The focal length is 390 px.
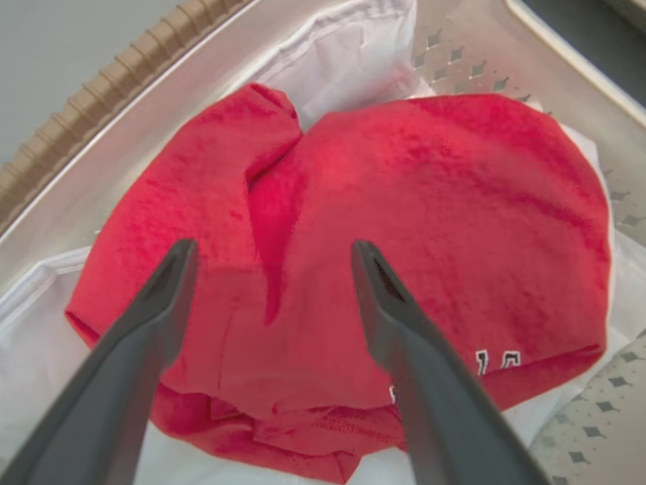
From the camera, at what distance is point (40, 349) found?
0.414ft

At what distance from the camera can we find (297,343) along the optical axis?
0.128 metres

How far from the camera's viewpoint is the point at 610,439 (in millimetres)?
171

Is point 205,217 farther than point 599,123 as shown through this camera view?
No

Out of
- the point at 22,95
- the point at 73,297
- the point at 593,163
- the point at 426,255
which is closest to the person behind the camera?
the point at 73,297

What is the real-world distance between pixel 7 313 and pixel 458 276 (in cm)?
16.9

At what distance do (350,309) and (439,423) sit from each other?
0.069 metres

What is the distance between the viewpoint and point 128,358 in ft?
0.217

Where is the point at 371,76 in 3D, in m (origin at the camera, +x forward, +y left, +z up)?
(0.184, -0.023, 0.080)

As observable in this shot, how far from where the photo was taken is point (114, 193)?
0.442 feet

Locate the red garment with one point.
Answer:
[428, 211]

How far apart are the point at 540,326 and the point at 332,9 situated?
0.523 ft

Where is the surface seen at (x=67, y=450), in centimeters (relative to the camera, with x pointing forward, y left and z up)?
(5.2, 3.8, -3.1)

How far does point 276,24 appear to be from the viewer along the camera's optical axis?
0.150 meters

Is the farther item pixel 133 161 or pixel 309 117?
pixel 309 117

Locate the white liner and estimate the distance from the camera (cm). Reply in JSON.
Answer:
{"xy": [358, 48], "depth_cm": 17.8}

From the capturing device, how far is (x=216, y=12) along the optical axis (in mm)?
124

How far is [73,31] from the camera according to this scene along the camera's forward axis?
9.90 inches

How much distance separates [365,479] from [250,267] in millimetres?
133
